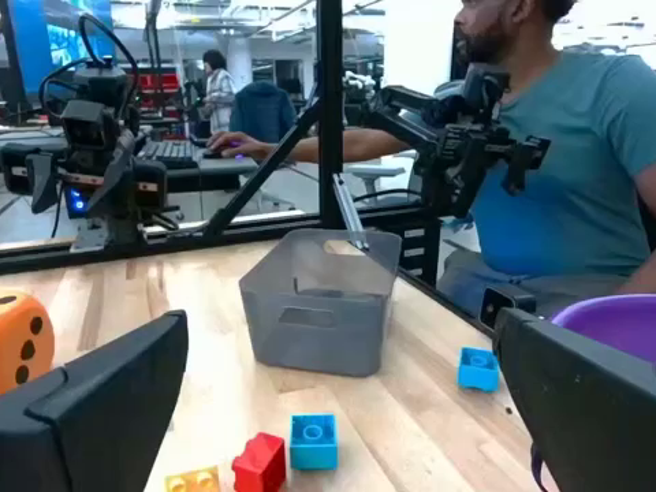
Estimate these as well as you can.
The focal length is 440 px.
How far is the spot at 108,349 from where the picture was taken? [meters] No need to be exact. Roughly 0.08 m.
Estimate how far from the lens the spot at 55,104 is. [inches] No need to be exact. The depth is 22 in.
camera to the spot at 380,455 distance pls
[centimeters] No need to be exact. Approximately 31 cm.
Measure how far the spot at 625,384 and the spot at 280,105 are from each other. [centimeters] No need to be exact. That's roughly 375 cm.
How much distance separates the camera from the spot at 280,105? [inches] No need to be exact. Its depth is about 142 in.
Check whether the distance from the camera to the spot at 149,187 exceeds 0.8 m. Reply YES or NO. NO
